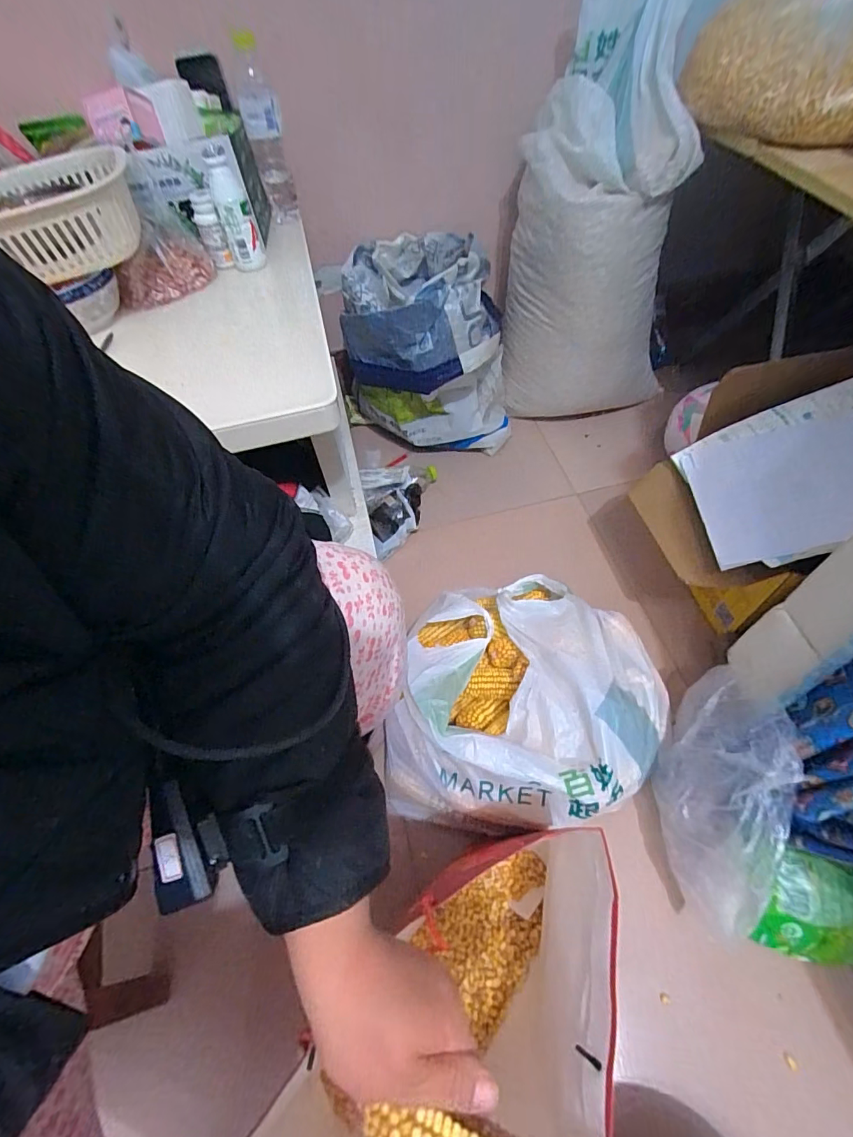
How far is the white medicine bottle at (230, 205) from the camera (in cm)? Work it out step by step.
Endpoints: (209, 139), (255, 270)
Real size ≈ 21.9 cm
Size in pixels = √((255 − 209)² + (270 − 139)²) = 139 px
Focal length ≈ 470 px
Depth = focal length × real size ÷ size in pixels = 470 × 21.9 ÷ 139 = 74.1 cm
